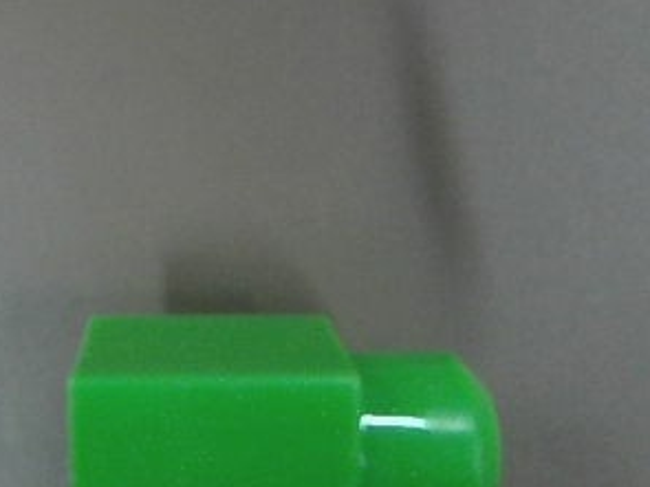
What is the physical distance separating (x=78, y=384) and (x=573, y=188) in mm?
91

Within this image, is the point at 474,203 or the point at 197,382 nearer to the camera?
the point at 197,382

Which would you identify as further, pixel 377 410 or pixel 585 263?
pixel 585 263

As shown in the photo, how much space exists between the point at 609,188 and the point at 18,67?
100 millimetres

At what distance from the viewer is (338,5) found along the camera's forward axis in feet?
0.546

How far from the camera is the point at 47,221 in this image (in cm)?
17.0

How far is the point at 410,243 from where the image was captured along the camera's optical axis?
0.176 m

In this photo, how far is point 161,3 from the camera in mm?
164

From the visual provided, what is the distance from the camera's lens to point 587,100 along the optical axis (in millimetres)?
173

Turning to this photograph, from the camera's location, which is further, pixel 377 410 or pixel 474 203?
pixel 474 203

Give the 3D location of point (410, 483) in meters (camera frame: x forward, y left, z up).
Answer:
(0.143, -0.011, -0.032)

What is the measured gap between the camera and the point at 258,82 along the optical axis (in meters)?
0.168

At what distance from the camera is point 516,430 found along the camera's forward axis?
185mm

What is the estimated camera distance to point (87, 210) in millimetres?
170

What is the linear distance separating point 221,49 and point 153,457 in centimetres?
6.9

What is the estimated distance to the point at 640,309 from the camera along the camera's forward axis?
18.2cm

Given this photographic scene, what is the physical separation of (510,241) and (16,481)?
0.315 ft

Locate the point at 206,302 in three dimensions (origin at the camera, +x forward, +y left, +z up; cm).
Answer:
(17.5, 2.0, -1.0)

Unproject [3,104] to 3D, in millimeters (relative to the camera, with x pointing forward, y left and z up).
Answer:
(165, 53, 23)

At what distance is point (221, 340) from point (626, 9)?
0.086 m
